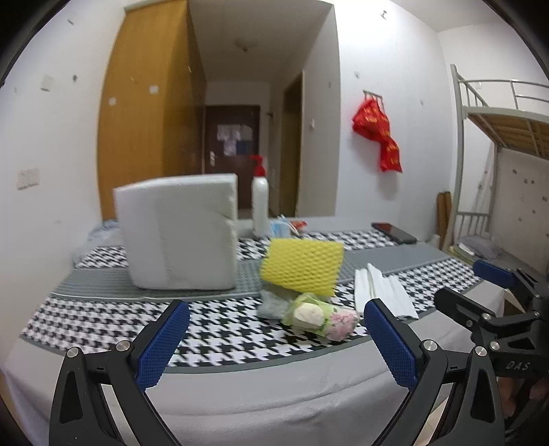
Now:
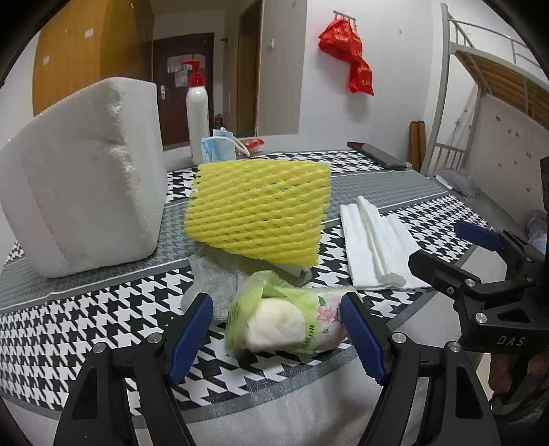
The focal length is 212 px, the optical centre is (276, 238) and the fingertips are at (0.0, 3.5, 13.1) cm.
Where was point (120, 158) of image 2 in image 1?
[230, 227]
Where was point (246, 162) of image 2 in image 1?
[298, 240]
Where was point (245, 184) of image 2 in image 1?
[298, 252]
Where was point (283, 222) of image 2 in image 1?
[317, 273]
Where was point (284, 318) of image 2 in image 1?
[313, 311]
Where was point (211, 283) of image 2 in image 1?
[274, 304]
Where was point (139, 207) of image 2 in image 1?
[233, 256]
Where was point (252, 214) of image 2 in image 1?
[301, 268]
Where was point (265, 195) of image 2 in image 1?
[308, 258]
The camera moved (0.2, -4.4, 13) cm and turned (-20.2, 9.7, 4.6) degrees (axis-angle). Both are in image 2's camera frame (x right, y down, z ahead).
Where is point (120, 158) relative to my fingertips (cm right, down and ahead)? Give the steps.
Same point in image 1: (230, 227)
Lens distortion: too large to triangulate
Depth ≈ 11.4 cm
Right of the camera ≈ -11.2 cm
Down from the camera ≈ -5.8 cm
Offset = (right, down, depth) - fingertips = (-11.2, -5.8, 11.4) - (0.0, 3.5, 13.1) = (-11.2, -9.3, -1.7) cm
Between the fingers? no
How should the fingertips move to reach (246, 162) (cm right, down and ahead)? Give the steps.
Same point in image 1: (298, 240)
Lens distortion: too large to triangulate
Depth ≈ 15.2 cm
Right of the camera ≈ -2.3 cm
Down from the camera ≈ -5.8 cm
Offset = (right, down, depth) - fingertips = (-2.3, -5.8, 15.2) - (0.0, 3.5, 13.1) = (-2.3, -9.3, 2.1) cm
Between the fingers? no
